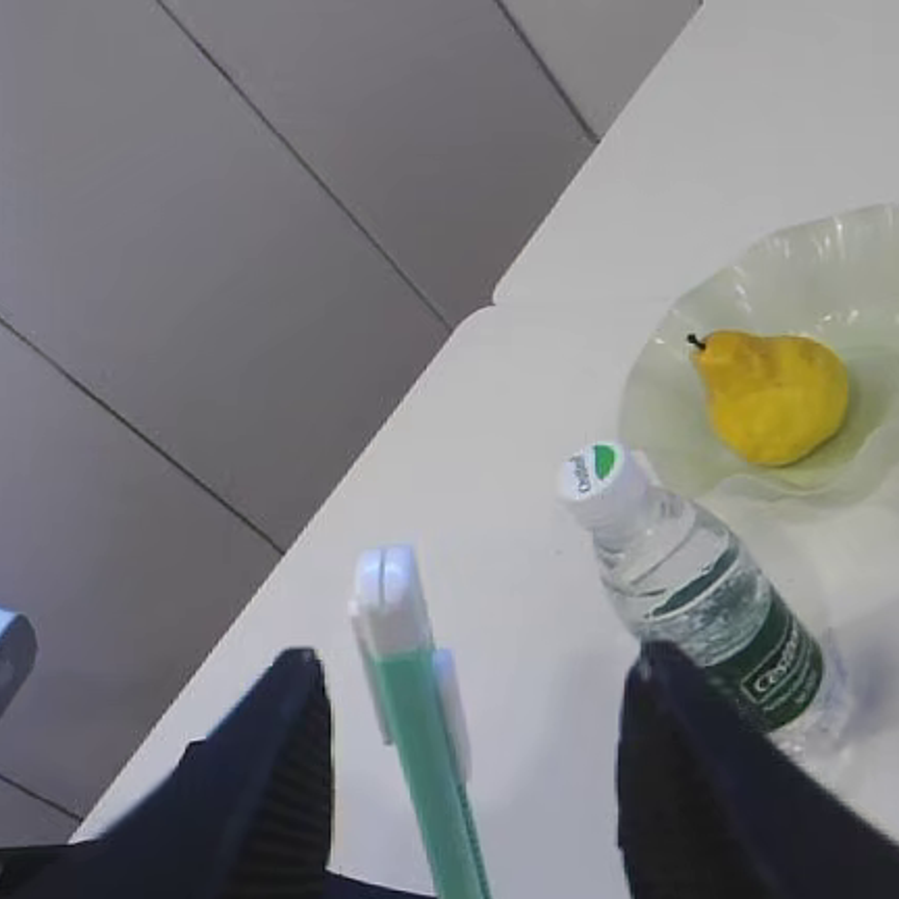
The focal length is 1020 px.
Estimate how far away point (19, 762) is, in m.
1.200
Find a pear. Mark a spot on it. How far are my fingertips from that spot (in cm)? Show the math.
Where the fingertips would meet: at (467, 675), depth: about 12.1 cm
Pear: at (771, 396), depth: about 54.5 cm
Forward = object depth - fingertip depth = 54.5 - 12.1 = 42.4 cm
Right of the fingertips: about 15.8 cm
Down from the fingertips: about -6.0 cm
Straight-line distance = sqrt(forward^2 + right^2 + down^2) = sqrt(42.4^2 + 15.8^2 + (-6.0)^2) = 45.6 cm
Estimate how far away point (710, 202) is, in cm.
83.2
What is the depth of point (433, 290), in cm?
150.9
